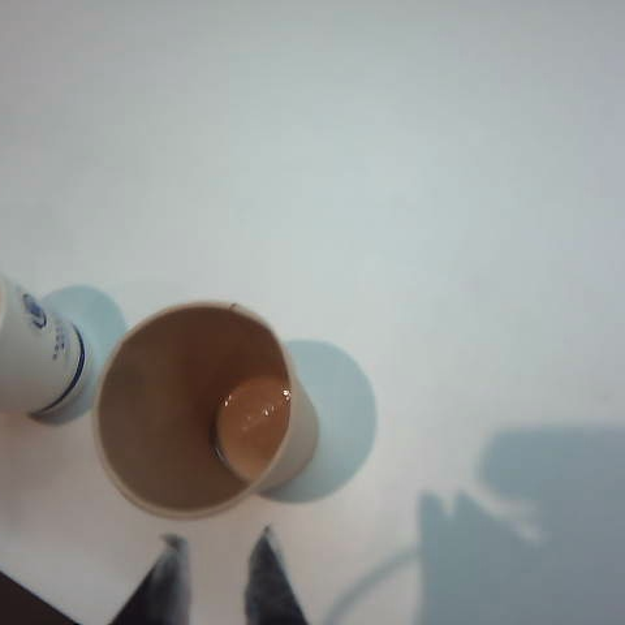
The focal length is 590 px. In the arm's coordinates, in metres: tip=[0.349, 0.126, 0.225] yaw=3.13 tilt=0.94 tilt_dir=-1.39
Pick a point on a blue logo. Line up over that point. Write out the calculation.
Blue logo: pixel (38, 315)
Where the gripper would land: (367, 540)
Offset right in the picture ~ -0.140 m
Offset up in the picture ~ 0.094 m
Picture right, in the arm's axes = (cos(yaw), sin(yaw)) = (cos(3.13), sin(3.13)) = (-1.000, 0.012)
Picture up, in the arm's axes = (-sin(yaw), cos(yaw)) = (-0.012, -1.000)
Move = offset right * picture right + offset up * picture up = -0.140 * (-1.000, 0.012) + 0.094 * (-0.012, -1.000) = (0.139, -0.096) m
New position = tip + move = (0.349, 0.126) + (0.139, -0.096) = (0.488, 0.030) m
Length of the move = sqrt(0.139**2 + (-0.096)**2) = 0.169 m
Lined up to begin with (within 0.02 m)? 0.169 >= 0.02, so no
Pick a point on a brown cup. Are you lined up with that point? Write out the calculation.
Brown cup: pixel (171, 374)
Where the gripper would land: (367, 540)
Offset right in the picture ~ -0.072 m
Offset up in the picture ~ 0.063 m
Picture right, in the arm's axes = (cos(yaw), sin(yaw)) = (cos(3.13), sin(3.13)) = (-1.000, 0.012)
Picture up, in the arm's axes = (-sin(yaw), cos(yaw)) = (-0.012, -1.000)
Move = offset right * picture right + offset up * picture up = -0.072 * (-1.000, 0.012) + 0.063 * (-0.012, -1.000) = (0.071, -0.064) m
New position = tip + move = (0.349, 0.126) + (0.071, -0.064) = (0.420, 0.062) m
Length of the move = sqrt(0.071**2 + (-0.064)**2) = 0.096 m
Lined up (within 0.02 m)? 0.096 >= 0.02, so no
